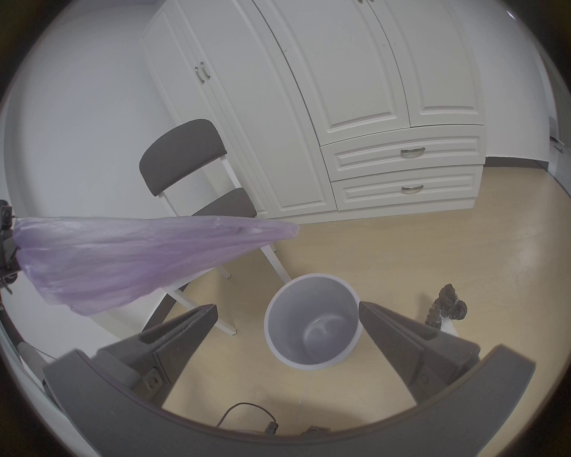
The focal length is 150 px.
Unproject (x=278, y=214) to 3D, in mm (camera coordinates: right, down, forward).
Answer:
(-49, -98, 1015)

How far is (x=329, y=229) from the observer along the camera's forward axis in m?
0.878

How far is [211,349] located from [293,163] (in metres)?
0.969

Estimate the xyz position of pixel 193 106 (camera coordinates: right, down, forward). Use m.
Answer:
(-0.524, -0.693, 0.651)

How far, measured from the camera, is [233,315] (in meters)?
0.659

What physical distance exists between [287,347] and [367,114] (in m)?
0.835

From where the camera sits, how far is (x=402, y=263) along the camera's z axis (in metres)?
0.531

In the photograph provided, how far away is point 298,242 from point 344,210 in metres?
0.319

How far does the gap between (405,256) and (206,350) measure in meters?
0.978

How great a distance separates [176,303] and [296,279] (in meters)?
0.992

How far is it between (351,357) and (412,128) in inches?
33.53

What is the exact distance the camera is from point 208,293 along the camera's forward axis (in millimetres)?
841

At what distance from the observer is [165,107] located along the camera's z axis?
2.553ft

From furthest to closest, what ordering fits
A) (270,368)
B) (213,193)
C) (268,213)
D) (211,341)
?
(213,193) > (268,213) > (211,341) > (270,368)

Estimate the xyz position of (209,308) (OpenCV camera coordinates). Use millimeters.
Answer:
(-46, 48, 81)

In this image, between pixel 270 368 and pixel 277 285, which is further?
pixel 277 285

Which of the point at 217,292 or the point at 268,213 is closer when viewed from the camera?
the point at 217,292

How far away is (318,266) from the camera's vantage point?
706 millimetres

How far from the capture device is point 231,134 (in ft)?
2.383

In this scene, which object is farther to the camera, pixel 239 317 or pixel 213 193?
pixel 213 193

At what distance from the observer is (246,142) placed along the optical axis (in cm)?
73.6

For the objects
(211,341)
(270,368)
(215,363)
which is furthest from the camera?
(211,341)

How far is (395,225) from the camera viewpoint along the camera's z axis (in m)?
0.687
